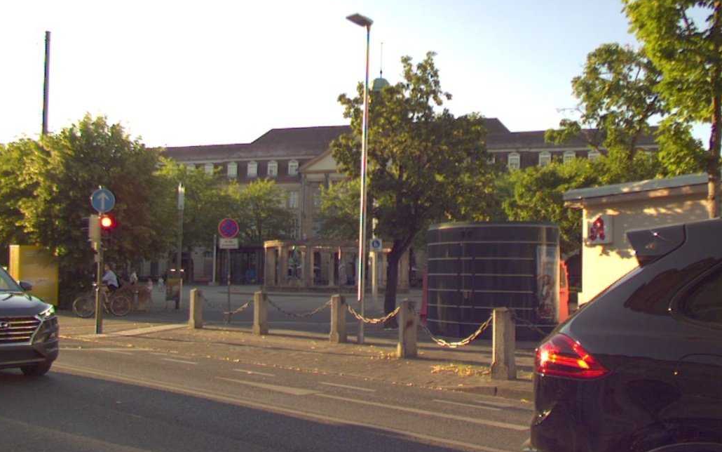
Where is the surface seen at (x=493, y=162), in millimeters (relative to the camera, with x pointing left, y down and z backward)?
(-3934, -1835, -20896)

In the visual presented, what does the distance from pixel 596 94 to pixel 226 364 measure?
1974 centimetres

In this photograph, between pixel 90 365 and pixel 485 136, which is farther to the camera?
pixel 485 136

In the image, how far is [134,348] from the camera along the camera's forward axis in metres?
15.5

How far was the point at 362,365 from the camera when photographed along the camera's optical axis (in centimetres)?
1236

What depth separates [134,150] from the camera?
27.6m

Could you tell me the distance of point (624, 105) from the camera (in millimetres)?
24852

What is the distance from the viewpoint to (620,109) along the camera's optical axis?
25.8 metres

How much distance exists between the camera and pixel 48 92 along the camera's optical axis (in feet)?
93.1

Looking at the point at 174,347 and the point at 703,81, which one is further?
the point at 174,347

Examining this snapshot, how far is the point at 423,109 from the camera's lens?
20595 mm

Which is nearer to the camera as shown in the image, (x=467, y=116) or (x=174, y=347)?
(x=174, y=347)

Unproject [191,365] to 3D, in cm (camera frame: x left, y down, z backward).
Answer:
(300, 238, -1227)

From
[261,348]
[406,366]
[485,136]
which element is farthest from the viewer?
[485,136]

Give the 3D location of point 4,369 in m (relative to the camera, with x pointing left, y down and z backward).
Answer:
(5.00, 1.96, -9.78)

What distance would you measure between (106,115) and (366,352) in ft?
60.1

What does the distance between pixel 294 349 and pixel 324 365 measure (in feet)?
7.40

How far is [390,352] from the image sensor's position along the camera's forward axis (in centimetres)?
1370

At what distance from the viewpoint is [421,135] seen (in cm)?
1988

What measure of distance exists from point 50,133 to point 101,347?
18.7 m

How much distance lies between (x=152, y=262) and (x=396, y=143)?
35.5ft

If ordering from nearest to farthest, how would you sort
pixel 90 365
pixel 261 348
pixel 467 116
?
pixel 90 365, pixel 261 348, pixel 467 116

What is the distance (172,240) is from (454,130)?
46.8ft
